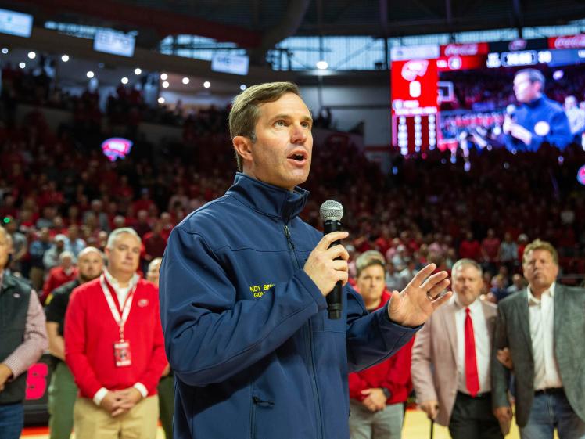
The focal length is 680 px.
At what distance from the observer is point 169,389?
544 cm

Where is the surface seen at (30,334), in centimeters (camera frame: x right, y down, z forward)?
(-162, 71, 429)

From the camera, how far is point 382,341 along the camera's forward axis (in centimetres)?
196

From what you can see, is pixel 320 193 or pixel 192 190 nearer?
pixel 192 190

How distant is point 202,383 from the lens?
166cm

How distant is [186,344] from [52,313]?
167 inches

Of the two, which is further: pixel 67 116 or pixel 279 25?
pixel 279 25

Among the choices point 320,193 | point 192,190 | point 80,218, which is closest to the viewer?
point 80,218

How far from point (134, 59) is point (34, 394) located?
51.7 ft

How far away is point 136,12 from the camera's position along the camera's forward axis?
2072 cm

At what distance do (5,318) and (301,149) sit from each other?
115 inches

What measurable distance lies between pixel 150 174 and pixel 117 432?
12277mm

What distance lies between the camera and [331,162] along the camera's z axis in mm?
20210

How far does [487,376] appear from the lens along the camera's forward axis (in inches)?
184

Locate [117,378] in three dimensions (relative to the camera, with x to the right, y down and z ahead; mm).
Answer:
(-1089, 990, 4303)

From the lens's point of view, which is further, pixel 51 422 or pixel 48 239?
pixel 48 239

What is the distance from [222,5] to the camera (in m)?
24.6

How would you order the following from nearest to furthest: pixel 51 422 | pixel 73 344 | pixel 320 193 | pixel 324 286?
pixel 324 286 → pixel 73 344 → pixel 51 422 → pixel 320 193

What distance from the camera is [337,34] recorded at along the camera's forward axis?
83.1 feet

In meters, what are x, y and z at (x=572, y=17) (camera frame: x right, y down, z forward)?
(9.69, -7.00, 23.47)

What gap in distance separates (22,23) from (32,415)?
13889 millimetres

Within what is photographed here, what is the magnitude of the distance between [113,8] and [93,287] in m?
17.8

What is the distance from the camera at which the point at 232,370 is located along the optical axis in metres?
1.63
